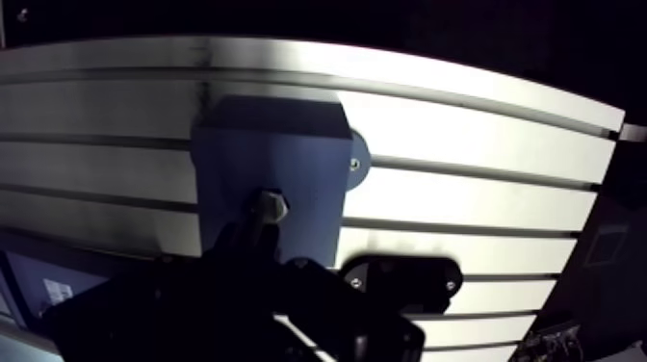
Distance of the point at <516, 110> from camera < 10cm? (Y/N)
N

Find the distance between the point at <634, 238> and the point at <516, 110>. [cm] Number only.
211.0

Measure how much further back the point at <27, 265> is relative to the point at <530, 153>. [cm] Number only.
4.0

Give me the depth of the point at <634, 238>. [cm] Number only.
151.8

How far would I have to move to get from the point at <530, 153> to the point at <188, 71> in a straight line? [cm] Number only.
25.0

